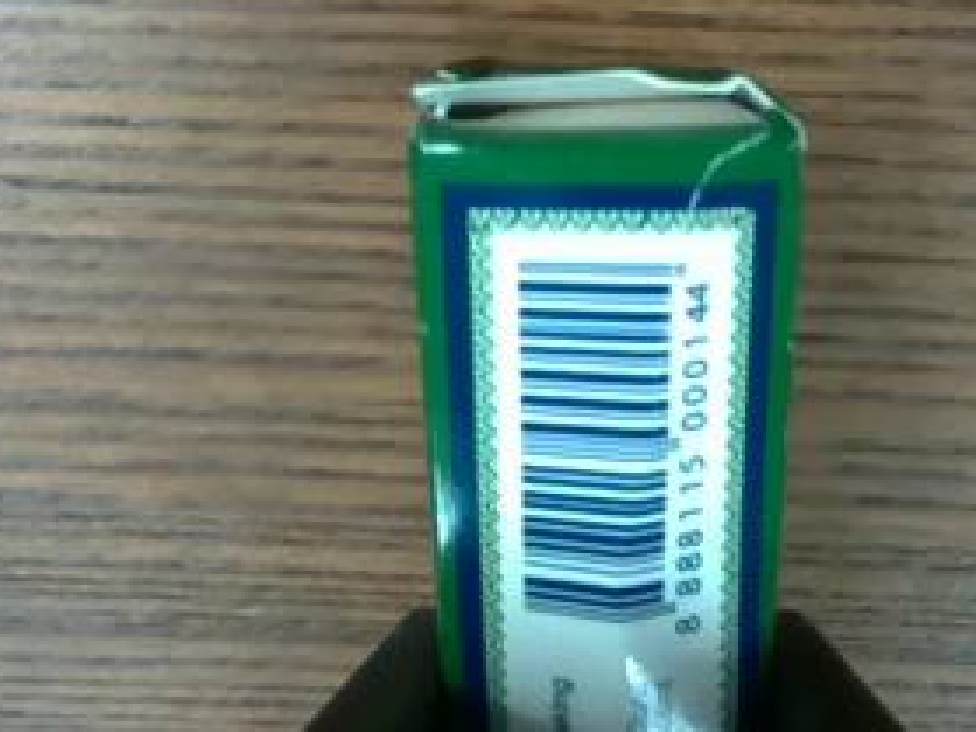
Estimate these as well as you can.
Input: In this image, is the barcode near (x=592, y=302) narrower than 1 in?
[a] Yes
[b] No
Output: a
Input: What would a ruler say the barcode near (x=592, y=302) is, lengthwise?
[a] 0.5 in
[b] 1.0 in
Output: b
